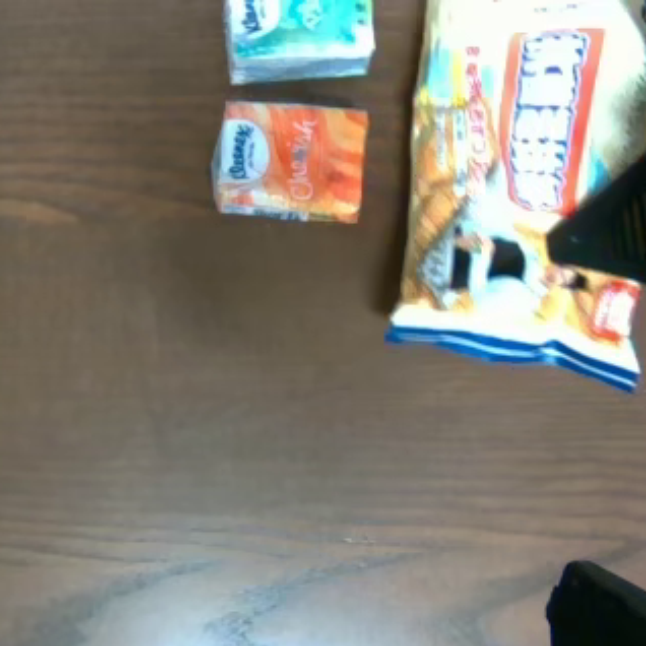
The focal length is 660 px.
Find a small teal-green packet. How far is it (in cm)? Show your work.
Position in the image: (295, 39)
Edges: (227, 43), (371, 34)
Size in the image = sqrt((371 - 227)**2 + (43 - 34)**2) = 144 px
True size ~ 7.3 cm
Depth = focal length * true size / size in the image = 660 * 7.3 / 144 = 33.5 cm
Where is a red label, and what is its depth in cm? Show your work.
Position in the image: (553, 61)
Edges: (503, 110), (587, 123)
Size in the image = sqrt((587 - 503)**2 + (123 - 110)**2) = 85 px
True size ~ 4.0 cm
Depth = focal length * true size / size in the image = 660 * 4.0 / 85 = 31.1 cm
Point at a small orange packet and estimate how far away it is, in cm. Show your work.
Position in the image: (291, 145)
Edges: (215, 156), (363, 167)
Size in the image = sqrt((363 - 215)**2 + (167 - 156)**2) = 148 px
True size ~ 7.3 cm
Depth = focal length * true size / size in the image = 660 * 7.3 / 148 = 32.6 cm
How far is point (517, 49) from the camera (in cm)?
32.8
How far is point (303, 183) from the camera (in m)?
0.326
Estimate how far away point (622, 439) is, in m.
0.330
